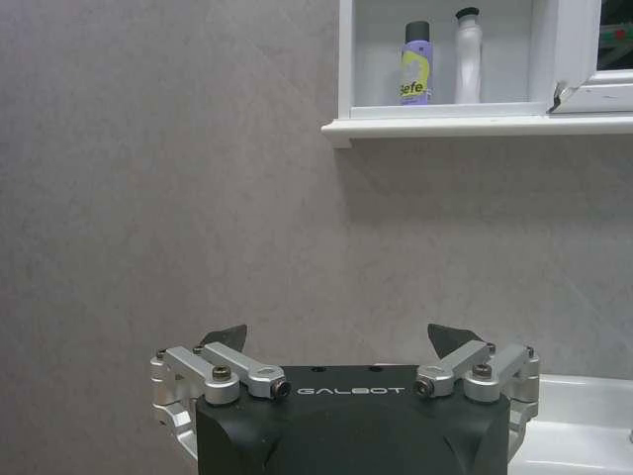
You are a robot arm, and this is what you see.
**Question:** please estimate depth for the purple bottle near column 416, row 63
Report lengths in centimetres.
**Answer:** 54.0

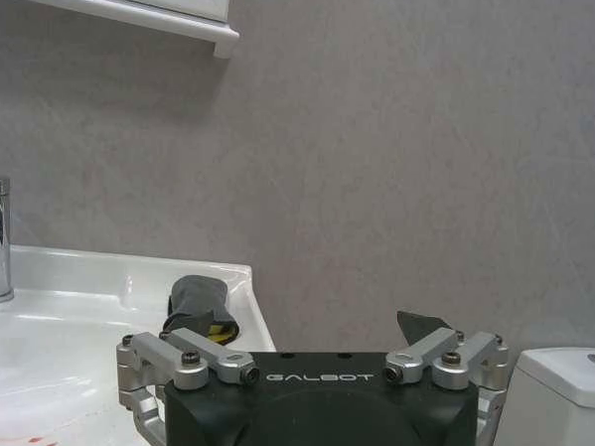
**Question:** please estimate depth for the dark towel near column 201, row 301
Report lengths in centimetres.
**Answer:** 57.3

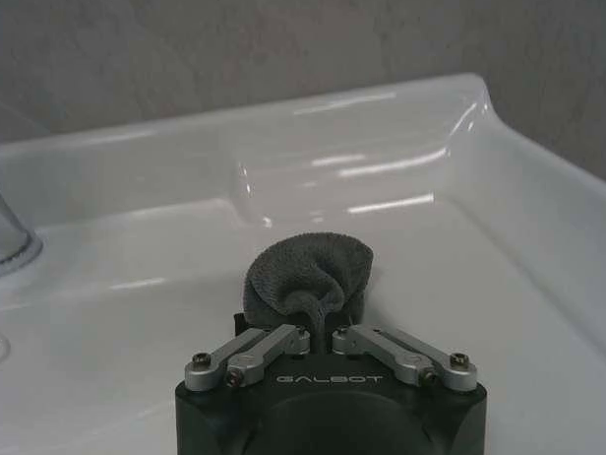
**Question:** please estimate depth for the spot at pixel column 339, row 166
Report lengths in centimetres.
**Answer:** 31.7

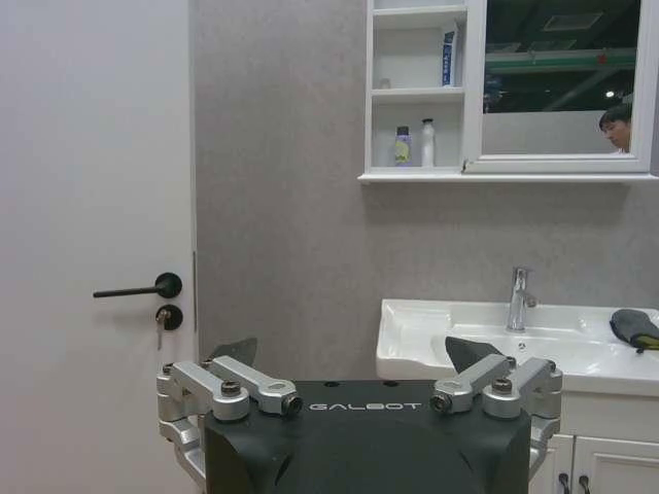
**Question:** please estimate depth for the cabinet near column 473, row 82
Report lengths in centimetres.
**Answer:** 109.5

